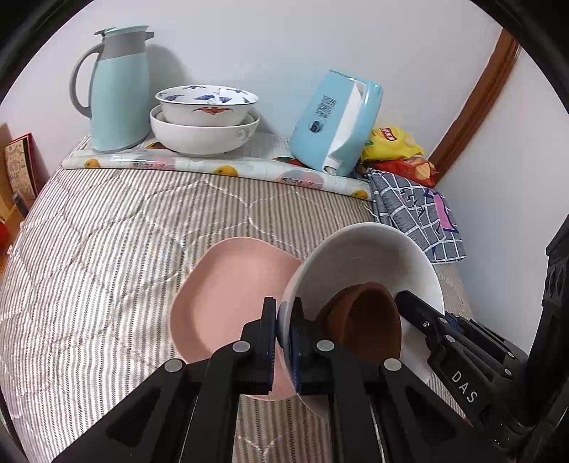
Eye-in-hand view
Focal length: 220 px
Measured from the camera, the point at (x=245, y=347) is 75 millimeters away.
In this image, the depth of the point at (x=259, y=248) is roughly 227 millimeters.
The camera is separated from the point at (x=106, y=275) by 191 millimeters.
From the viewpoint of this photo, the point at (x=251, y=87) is 372 millimeters away.
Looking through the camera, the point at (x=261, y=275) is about 233 millimeters away.
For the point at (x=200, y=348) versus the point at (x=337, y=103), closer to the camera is the point at (x=200, y=348).
